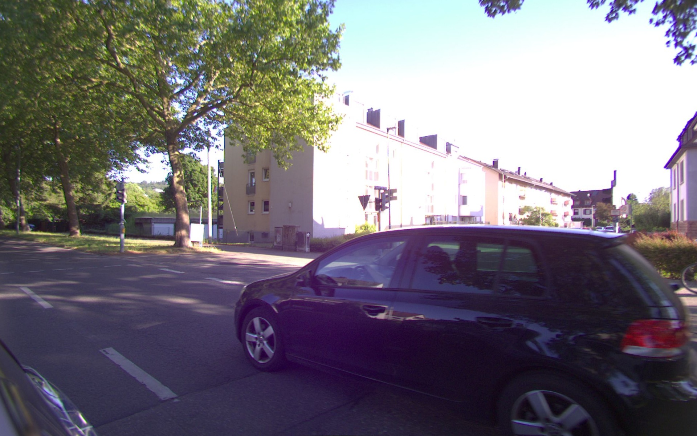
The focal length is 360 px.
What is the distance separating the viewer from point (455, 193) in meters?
47.6

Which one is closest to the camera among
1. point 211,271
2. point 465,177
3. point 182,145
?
point 211,271

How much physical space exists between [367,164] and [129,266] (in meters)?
23.9

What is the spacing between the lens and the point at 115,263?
1234 centimetres

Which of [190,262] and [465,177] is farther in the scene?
[465,177]

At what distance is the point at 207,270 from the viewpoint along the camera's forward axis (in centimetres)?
1084

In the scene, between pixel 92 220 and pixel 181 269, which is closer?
pixel 181 269

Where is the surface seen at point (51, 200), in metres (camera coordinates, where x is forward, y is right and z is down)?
(48.45, -38.96, -2.16)

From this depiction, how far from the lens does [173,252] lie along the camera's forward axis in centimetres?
1622

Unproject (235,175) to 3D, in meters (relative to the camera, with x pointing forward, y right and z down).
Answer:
(33.76, -9.99, -3.76)

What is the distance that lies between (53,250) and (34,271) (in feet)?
29.3

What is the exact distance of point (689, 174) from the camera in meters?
26.2

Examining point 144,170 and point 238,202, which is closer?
point 144,170

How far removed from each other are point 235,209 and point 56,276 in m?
24.7

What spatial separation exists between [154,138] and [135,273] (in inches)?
632

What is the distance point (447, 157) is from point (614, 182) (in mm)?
35319

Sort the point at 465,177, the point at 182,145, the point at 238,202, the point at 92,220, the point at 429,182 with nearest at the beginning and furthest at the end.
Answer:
the point at 182,145 < the point at 238,202 < the point at 429,182 < the point at 465,177 < the point at 92,220

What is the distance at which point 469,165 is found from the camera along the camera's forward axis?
168 ft

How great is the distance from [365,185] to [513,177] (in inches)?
1818

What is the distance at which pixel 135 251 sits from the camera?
1652 cm

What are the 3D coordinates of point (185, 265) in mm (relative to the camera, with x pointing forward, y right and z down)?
(12386, -5397, 1615)

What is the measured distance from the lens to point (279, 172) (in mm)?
27814

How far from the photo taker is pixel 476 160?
212 feet
